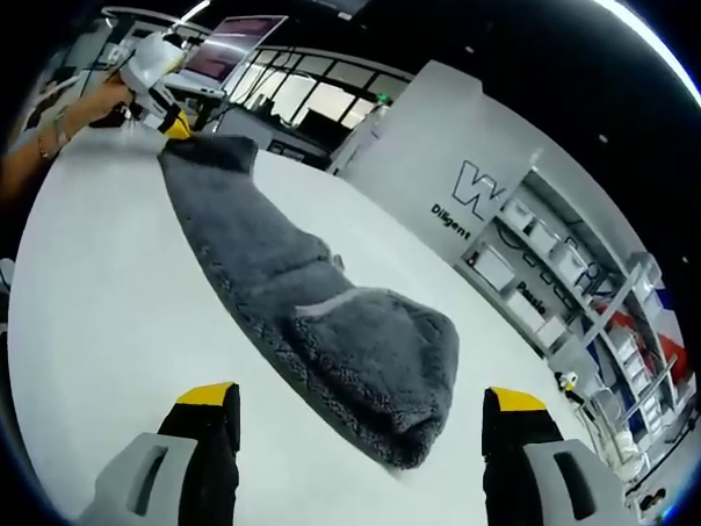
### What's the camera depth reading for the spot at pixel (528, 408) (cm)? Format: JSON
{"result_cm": 7.0}

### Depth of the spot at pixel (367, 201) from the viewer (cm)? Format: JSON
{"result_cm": 107.4}

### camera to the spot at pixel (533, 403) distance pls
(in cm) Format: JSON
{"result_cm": 7.2}

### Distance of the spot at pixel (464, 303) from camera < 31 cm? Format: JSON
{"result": false}

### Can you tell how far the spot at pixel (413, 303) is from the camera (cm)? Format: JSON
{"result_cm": 28.4}

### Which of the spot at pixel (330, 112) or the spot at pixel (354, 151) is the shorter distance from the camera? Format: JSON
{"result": "spot at pixel (354, 151)"}

